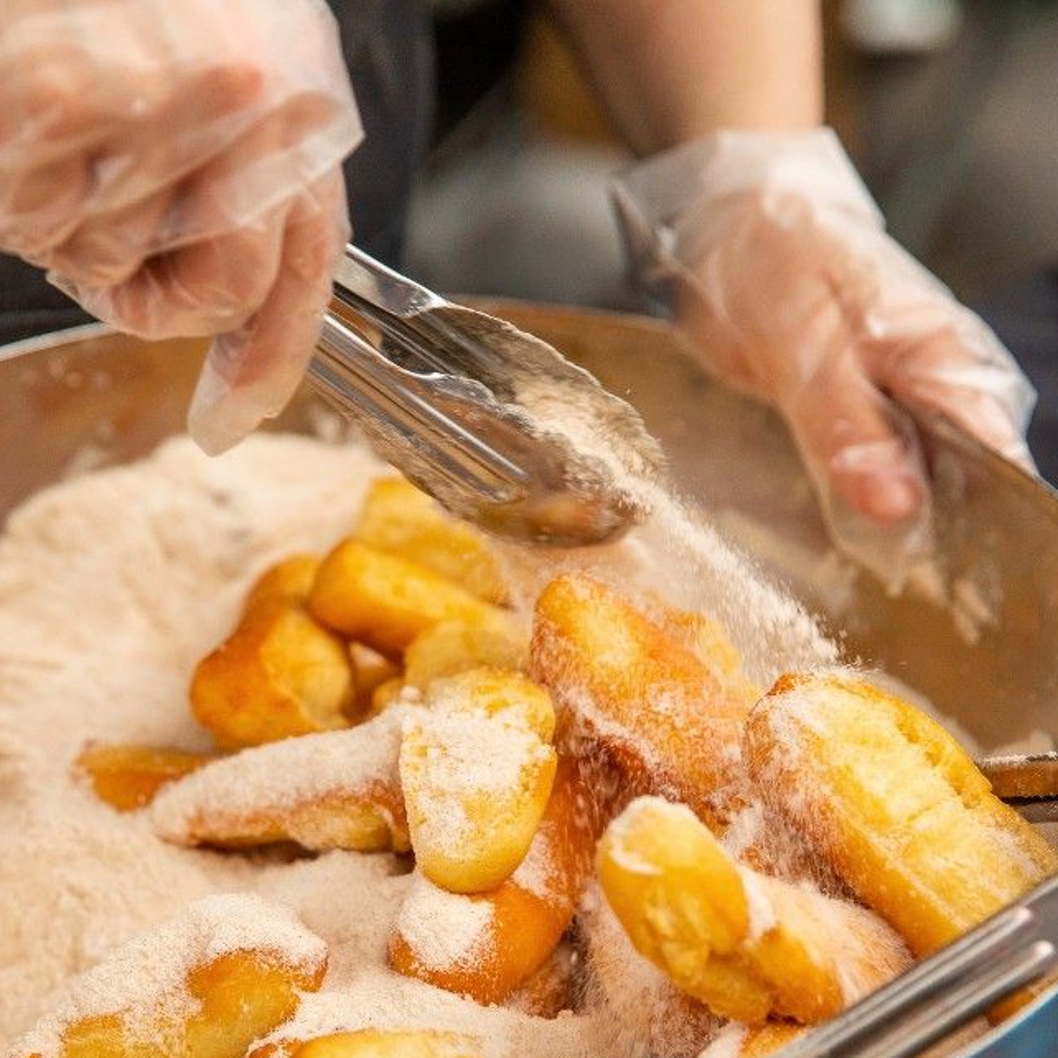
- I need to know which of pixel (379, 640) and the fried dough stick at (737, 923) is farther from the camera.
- pixel (379, 640)
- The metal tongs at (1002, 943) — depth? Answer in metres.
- 0.632 m
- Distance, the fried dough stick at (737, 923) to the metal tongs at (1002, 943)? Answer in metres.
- 0.064 m
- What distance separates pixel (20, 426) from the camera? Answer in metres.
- 0.956 m
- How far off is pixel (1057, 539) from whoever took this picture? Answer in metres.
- 0.828 m
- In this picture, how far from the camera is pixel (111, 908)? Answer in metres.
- 0.790 m
